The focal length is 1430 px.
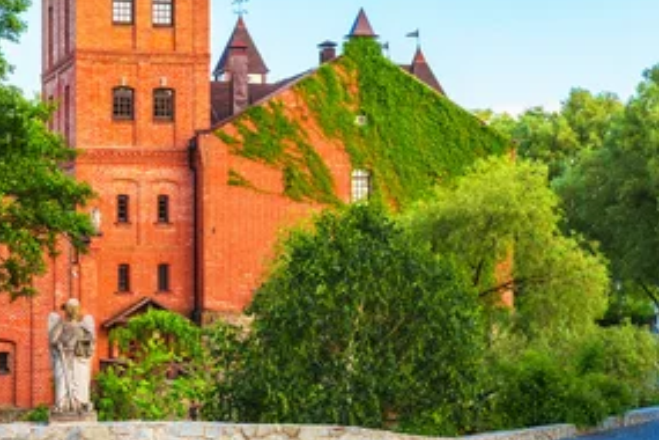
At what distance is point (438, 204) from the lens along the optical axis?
110 feet

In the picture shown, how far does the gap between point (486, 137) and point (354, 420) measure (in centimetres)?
3408

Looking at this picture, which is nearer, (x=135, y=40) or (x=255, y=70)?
(x=135, y=40)

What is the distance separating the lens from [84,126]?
48.9 metres

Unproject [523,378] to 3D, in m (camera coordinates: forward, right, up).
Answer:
(24.55, 3.33, -2.71)

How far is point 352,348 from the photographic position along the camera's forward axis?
19.0m

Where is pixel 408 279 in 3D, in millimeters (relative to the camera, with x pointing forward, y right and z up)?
(19631, 1078, -805)

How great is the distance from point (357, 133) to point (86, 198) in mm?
26556

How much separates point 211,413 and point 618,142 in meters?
43.8

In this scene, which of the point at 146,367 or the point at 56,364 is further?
the point at 146,367

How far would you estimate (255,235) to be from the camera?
162ft

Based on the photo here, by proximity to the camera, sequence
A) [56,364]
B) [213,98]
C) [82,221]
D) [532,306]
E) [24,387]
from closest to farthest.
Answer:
1. [56,364]
2. [82,221]
3. [532,306]
4. [24,387]
5. [213,98]

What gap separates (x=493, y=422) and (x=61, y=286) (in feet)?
83.8

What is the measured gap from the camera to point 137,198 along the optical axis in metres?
49.1

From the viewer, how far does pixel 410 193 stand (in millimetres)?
50721

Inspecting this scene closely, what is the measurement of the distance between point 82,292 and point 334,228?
1126 inches

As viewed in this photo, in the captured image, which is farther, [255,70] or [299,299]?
[255,70]

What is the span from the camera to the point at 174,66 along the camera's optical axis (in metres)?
49.8

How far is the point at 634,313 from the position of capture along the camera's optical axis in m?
70.9

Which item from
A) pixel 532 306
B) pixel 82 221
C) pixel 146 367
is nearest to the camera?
pixel 146 367

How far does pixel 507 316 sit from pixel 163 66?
843 inches

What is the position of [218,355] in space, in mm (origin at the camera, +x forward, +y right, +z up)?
(19352, -1481, -1805)

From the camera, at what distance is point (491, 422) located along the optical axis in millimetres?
23148
